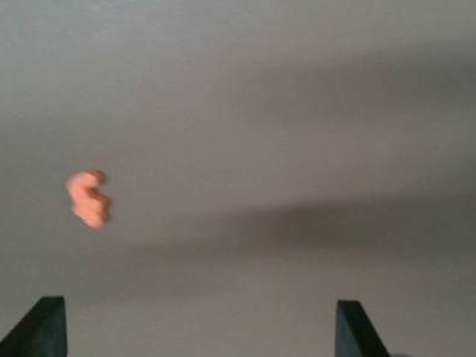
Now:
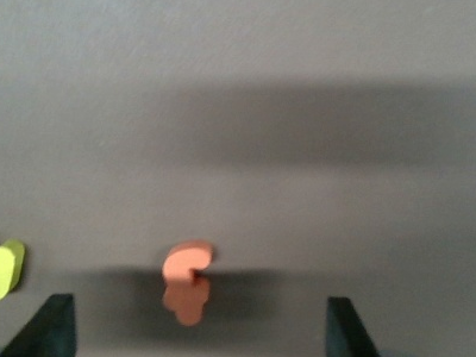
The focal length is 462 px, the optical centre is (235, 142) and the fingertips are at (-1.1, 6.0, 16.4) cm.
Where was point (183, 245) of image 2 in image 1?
[79, 172]
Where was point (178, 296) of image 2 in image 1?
[81, 206]
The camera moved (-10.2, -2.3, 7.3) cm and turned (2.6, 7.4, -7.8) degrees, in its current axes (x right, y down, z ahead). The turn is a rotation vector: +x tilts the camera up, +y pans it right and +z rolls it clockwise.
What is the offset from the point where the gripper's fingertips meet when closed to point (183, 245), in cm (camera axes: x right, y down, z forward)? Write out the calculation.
Match in image 1: (79, 172)
Lens distortion: small
Corrected for the turn = (79, 172) rotated by (-2.6, -7.4, 7.8) degrees = (4, 168)
Disparity in x = 4 - 183 = -179 px
Pixels from centre = 4 - 235 = -231 px
Depth = (focal length * move right - pixels from centre * move ahead) / disparity = (462 * (-10.2) - (-231) * 7.3) / (-179) = (-4712.4 - (-1686.3)) / (-179) = -3026.1 / (-179) = 16.9 cm
Right of the camera = (x - centre x) * depth / focal length = (183 - 235) * 16.9 / 462 = -1.9 cm
Down from the camera = (y - centre y) * depth / focal length = (245 - 142) * 16.9 / 462 = 3.8 cm
Offset = (right, down, depth) - fingertips = (-1.9, 3.8, 16.9) - (-1.1, 6.0, 16.4) = (-0.8, -2.2, 0.5) cm
Between the fingers? no
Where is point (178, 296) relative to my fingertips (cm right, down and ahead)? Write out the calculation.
Match in image 1: (81, 206)
Lens distortion: small
Corrected for the turn = (81, 206) rotated by (-2.6, -7.4, 7.8) degrees = (1, 205)
Disparity in x = 1 - 178 = -177 px
Pixels from centre = 1 - 235 = -234 px
Depth = (focal length * move right - pixels from centre * move ahead) / disparity = (462 * (-10.2) - (-234) * 7.3) / (-177) = (-4712.4 - (-1708.2)) / (-177) = -3004.2 / (-177) = 17.0 cm
Right of the camera = (x - centre x) * depth / focal length = (178 - 235) * 17.0 / 462 = -2.1 cm
Down from the camera = (y - centre y) * depth / focal length = (296 - 142) * 17.0 / 462 = 5.7 cm
Offset = (right, down, depth) - fingertips = (-2.1, 5.7, 17.0) - (-1.1, 6.0, 16.4) = (-1.0, -0.3, 0.6) cm
Between the fingers? maybe
